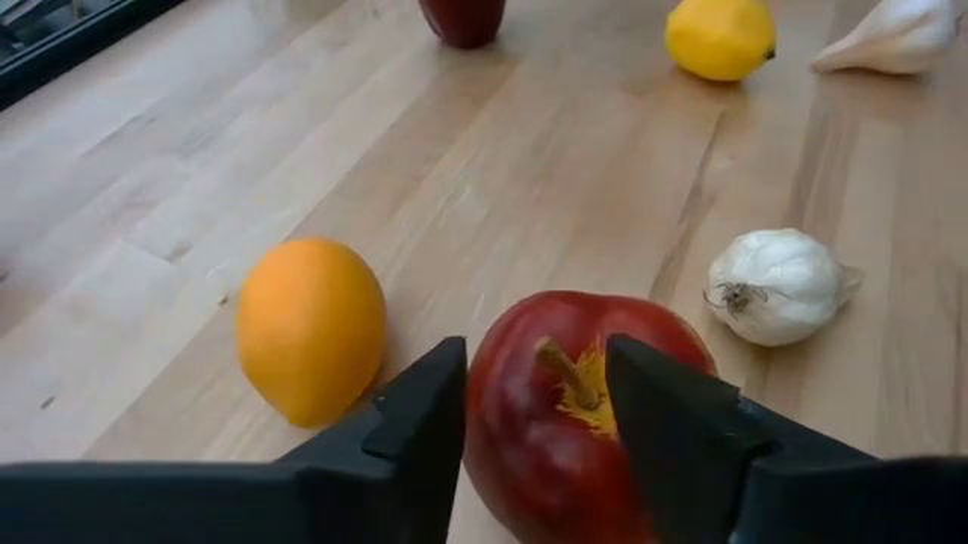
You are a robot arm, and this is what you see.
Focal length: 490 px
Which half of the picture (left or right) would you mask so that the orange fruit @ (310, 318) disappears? Left.
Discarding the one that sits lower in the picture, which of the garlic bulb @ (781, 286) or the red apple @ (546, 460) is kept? The garlic bulb.
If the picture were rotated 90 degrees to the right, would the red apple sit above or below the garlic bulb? Above.
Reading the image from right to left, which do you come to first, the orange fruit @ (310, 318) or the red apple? The red apple.
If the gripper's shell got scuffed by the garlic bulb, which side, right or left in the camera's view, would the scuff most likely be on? Right.
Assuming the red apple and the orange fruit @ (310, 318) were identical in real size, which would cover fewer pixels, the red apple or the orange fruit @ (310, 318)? The orange fruit.
